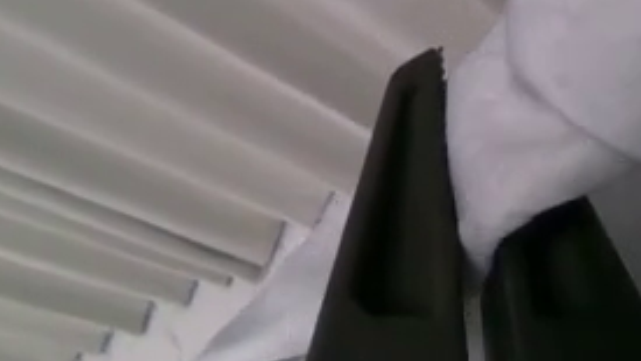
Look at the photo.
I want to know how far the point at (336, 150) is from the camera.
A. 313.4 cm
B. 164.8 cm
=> B. 164.8 cm
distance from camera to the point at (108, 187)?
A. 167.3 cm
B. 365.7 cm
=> A. 167.3 cm
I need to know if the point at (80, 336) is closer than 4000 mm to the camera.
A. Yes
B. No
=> A. Yes
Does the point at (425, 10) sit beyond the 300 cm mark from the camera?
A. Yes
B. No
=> B. No
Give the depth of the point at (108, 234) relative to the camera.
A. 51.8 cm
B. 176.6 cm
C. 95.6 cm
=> B. 176.6 cm
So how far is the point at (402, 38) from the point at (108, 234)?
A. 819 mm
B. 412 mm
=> A. 819 mm
